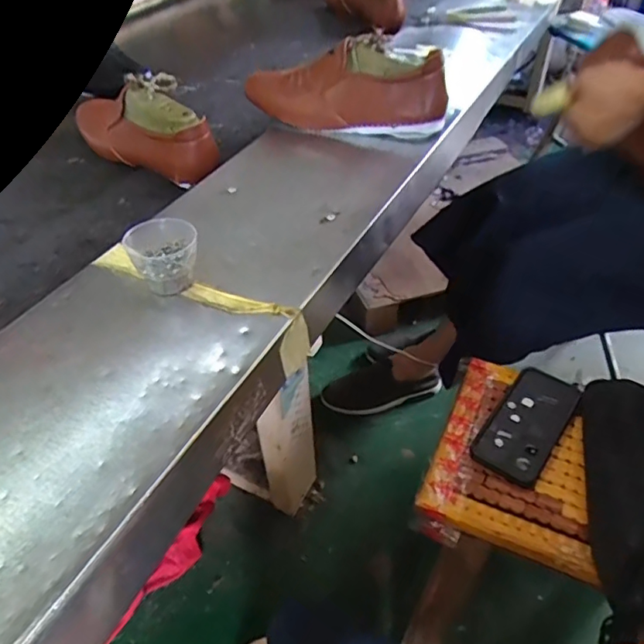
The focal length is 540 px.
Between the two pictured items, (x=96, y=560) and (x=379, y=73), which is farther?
(x=379, y=73)

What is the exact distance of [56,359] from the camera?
0.449 meters

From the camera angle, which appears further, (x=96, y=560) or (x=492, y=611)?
(x=492, y=611)

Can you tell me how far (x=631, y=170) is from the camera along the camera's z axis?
33.78 inches

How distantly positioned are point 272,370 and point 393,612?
743 millimetres

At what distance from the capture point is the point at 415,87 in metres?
0.684

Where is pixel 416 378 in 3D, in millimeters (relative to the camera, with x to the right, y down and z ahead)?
(217, 130, 1250)

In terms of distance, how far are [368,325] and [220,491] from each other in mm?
572

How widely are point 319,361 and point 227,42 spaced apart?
84.0 centimetres

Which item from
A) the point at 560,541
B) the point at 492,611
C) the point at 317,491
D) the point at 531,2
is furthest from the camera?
the point at 531,2

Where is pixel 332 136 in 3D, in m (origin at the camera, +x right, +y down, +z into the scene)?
(0.014, -0.253, 0.738)

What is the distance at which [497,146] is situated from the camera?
2.103 m

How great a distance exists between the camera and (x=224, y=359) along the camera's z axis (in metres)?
0.440

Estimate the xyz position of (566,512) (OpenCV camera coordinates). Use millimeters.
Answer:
(267, 208, 589)

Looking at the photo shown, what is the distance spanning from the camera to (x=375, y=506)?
1.128m

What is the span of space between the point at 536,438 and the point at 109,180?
64.5cm

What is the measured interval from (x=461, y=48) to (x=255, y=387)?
40.68 inches

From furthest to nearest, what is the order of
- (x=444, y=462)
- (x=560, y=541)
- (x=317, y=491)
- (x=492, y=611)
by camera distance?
(x=317, y=491)
(x=492, y=611)
(x=444, y=462)
(x=560, y=541)

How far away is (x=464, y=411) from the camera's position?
69.0cm

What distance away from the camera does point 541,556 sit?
56.7cm

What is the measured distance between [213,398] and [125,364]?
0.285 ft

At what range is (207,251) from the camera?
1.778 feet

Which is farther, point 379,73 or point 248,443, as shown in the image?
point 248,443
